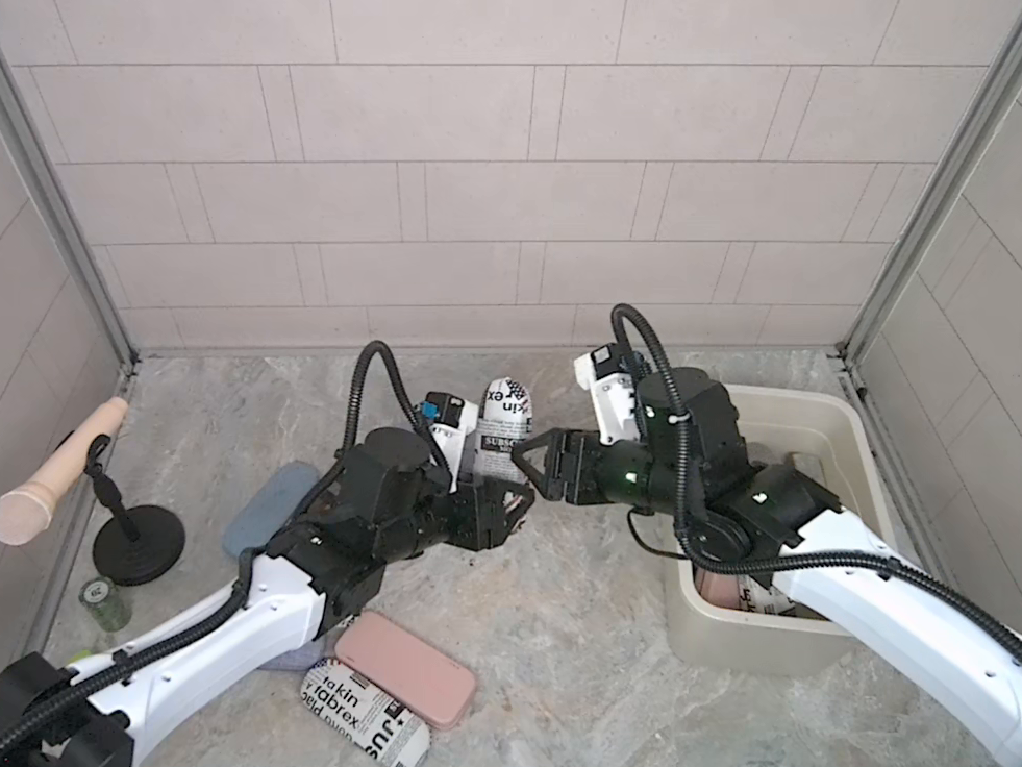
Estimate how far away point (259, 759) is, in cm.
83.1
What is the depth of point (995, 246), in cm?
94.7
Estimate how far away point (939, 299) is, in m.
1.061
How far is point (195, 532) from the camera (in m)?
1.007
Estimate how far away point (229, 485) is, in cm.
106.2
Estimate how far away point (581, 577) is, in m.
0.974
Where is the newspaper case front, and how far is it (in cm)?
(395, 738), 81.3 cm
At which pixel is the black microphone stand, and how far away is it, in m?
(131, 548), 0.965 m
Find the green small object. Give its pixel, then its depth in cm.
(107, 602), 87.3 cm
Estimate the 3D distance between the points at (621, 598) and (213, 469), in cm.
57.8
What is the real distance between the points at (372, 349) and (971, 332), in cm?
84.1
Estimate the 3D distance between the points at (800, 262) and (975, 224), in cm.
22.2
